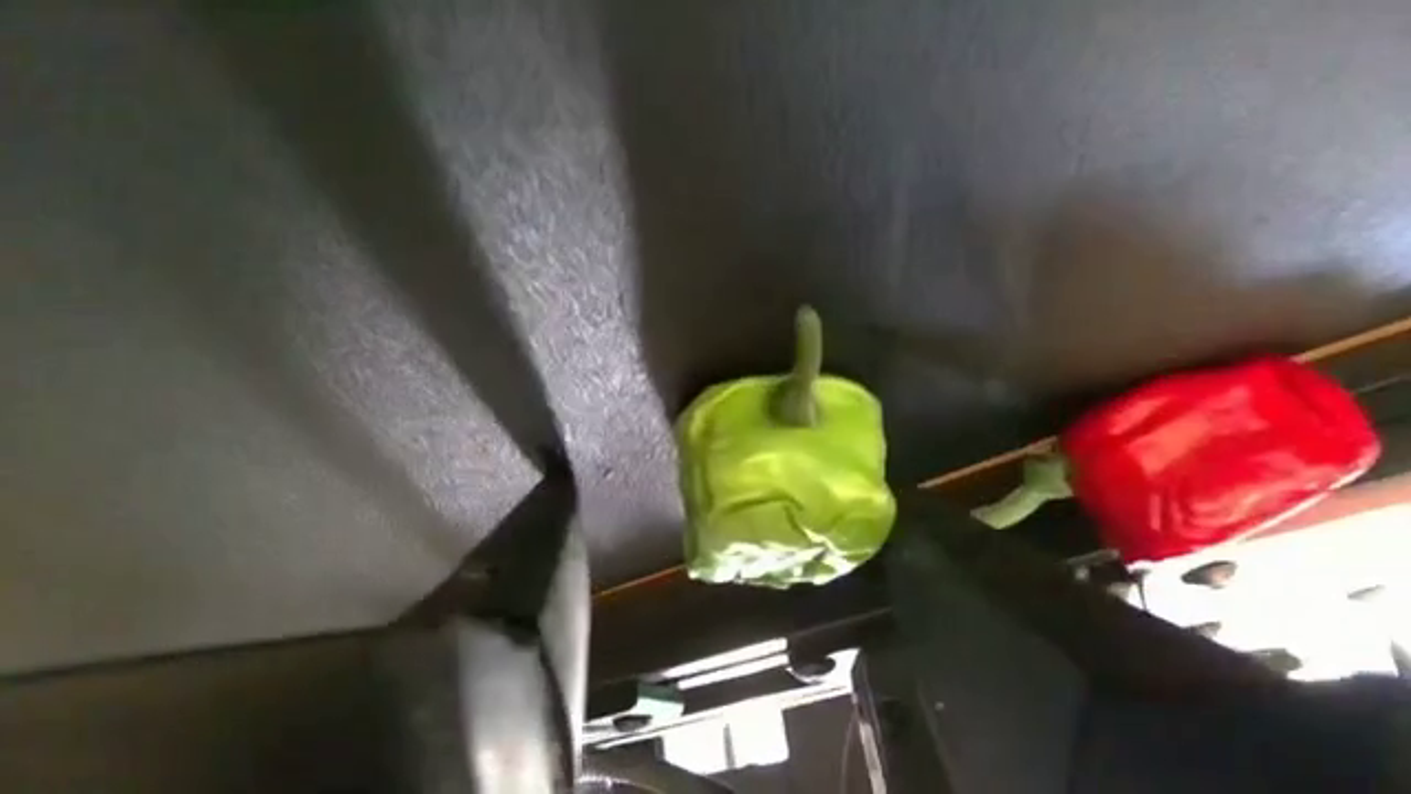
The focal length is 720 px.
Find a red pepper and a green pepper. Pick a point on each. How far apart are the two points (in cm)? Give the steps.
Red pepper: at (1213, 451), depth ≈ 9.1 cm
Green pepper: at (783, 473), depth ≈ 8.1 cm
Difference across the image ≈ 5.6 cm
Depth difference = 9.1 − 8.1 = 1.0 cm
Distance = √(difference across the image² + depth difference²) = √(5.6² + 1.0²) = 5.7 cm
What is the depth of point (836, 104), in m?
0.06
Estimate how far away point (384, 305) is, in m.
0.07
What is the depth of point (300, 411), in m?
0.09
